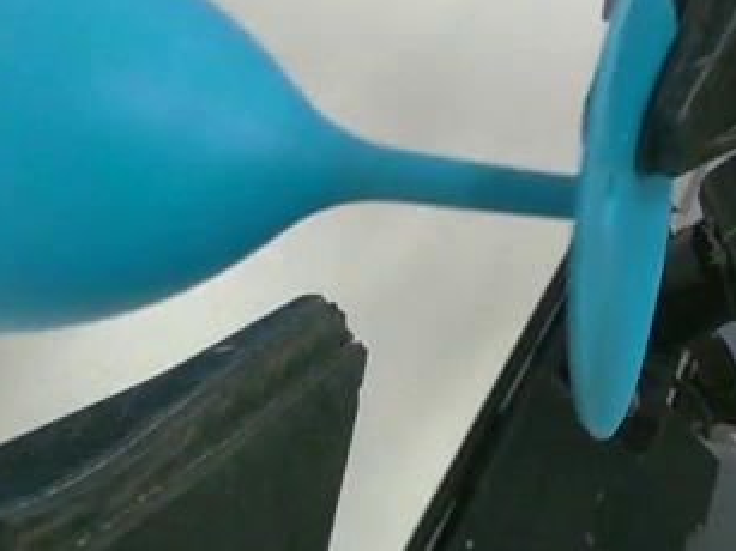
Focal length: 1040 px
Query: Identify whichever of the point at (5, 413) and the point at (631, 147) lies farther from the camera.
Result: The point at (5, 413).
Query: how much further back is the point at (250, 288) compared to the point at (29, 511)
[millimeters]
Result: 380 mm.
